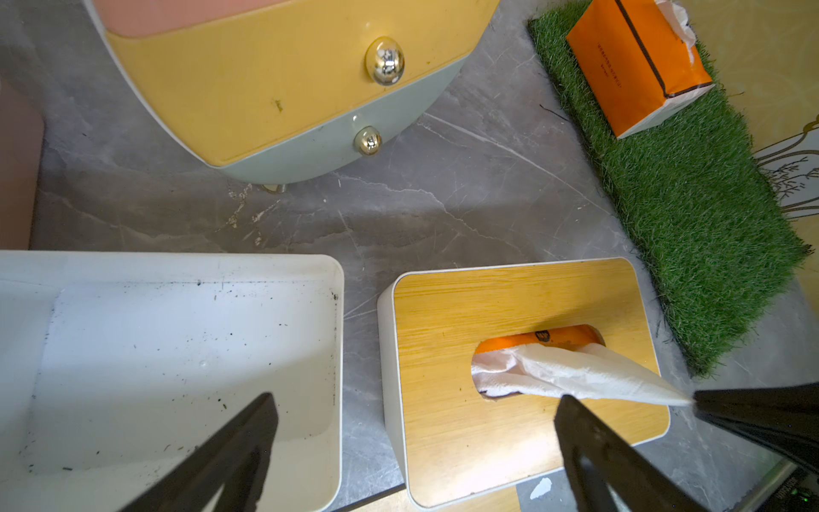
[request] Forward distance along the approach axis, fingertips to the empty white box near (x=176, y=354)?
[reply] 4.0 inches
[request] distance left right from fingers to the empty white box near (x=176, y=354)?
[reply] left 7.2 inches
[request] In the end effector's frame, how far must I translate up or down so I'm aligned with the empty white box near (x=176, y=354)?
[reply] down 3.2 inches
